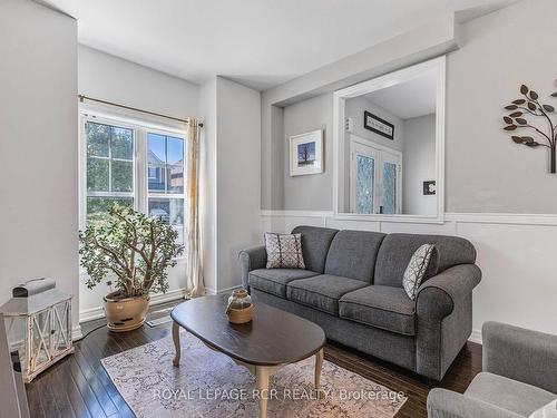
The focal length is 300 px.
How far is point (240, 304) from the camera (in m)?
1.916
